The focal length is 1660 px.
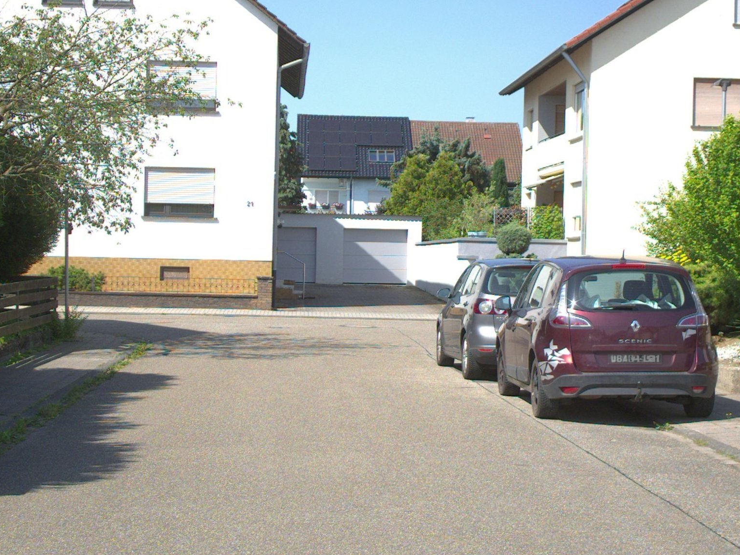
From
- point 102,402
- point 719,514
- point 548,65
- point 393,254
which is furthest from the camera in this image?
point 393,254

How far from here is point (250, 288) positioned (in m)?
44.2

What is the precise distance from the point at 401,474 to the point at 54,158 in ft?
48.5

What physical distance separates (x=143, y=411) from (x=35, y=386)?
2.80 meters

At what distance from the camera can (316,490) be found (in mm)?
10897

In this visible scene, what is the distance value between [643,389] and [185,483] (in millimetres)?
6132

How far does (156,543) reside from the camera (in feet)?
28.7

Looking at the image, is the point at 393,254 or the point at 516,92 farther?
the point at 393,254

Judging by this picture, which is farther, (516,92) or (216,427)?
(516,92)

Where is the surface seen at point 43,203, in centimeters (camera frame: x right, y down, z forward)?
(-552, -125, 2800)

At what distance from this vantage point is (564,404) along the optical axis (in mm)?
16187

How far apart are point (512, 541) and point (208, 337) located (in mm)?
20205

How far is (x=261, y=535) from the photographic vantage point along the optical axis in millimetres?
8995

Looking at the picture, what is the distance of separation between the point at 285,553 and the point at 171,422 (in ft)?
21.7

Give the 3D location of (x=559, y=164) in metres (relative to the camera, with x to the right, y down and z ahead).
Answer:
(5.99, -3.53, 52.57)

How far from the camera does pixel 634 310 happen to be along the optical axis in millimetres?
15976

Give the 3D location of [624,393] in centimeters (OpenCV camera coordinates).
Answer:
(242, 110, 1581)

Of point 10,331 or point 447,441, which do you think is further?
point 10,331

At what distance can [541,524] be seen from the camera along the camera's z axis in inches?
380

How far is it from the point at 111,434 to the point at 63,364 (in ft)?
27.3

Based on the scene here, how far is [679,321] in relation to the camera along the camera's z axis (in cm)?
1592

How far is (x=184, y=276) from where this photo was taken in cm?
4412

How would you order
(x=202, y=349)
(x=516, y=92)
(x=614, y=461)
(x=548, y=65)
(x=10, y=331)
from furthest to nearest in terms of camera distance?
(x=516, y=92) → (x=548, y=65) → (x=202, y=349) → (x=10, y=331) → (x=614, y=461)
